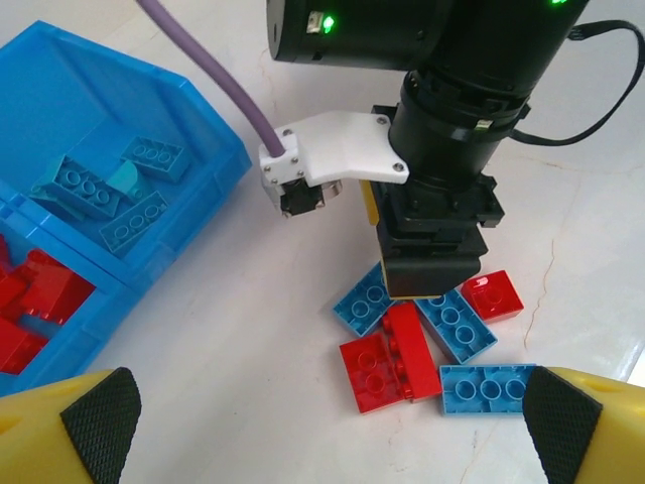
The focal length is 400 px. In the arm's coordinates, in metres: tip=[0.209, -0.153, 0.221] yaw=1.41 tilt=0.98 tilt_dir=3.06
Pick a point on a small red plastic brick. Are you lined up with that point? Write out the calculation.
Small red plastic brick: at (491, 294)
Where the gripper would land, going straight down: (370, 441)
Error right in the image ~ 0.094 m
Error up in the image ~ 0.092 m
Image right, in the arm's axes = (cos(yaw), sin(yaw)) = (cos(1.41), sin(1.41)) = (0.160, 0.987)
Image up, in the arm's axes = (-sin(yaw), cos(yaw)) = (-0.987, 0.160)
Move = error right * image right + error up * image up = 0.094 * (0.160, 0.987) + 0.092 * (-0.987, 0.160) = (-0.076, 0.107) m
New position = tip + move = (0.209, -0.153) + (-0.076, 0.107) = (0.133, -0.046) m
Distance to move = sqrt((-0.076)**2 + 0.107**2) = 0.131 m
Lined up (within 0.02 m)? 0.131 >= 0.02, so no
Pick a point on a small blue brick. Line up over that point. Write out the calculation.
Small blue brick: at (476, 390)
Where the gripper would land, going straight down: (370, 441)
Error right in the image ~ 0.073 m
Error up in the image ~ 0.027 m
Image right, in the arm's axes = (cos(yaw), sin(yaw)) = (cos(1.41), sin(1.41)) = (0.160, 0.987)
Image up, in the arm's axes = (-sin(yaw), cos(yaw)) = (-0.987, 0.160)
Move = error right * image right + error up * image up = 0.073 * (0.160, 0.987) + 0.027 * (-0.987, 0.160) = (-0.015, 0.076) m
New position = tip + move = (0.209, -0.153) + (-0.015, 0.076) = (0.194, -0.077) m
Distance to move = sqrt((-0.015)**2 + 0.076**2) = 0.077 m
Lined up before moving (within 0.02 m)? 0.077 >= 0.02, so no
